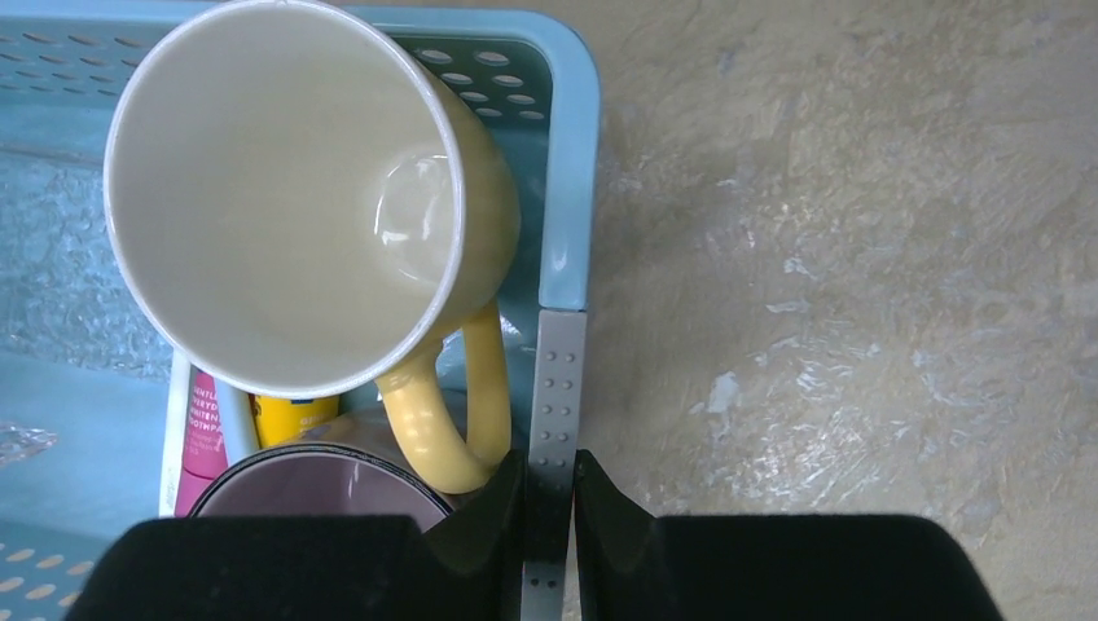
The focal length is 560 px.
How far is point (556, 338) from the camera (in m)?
0.126
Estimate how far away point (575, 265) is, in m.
0.124
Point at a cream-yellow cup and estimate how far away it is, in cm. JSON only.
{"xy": [310, 186], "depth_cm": 15.7}
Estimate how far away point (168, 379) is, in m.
0.236
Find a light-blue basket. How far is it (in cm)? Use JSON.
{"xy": [509, 57], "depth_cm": 13.5}
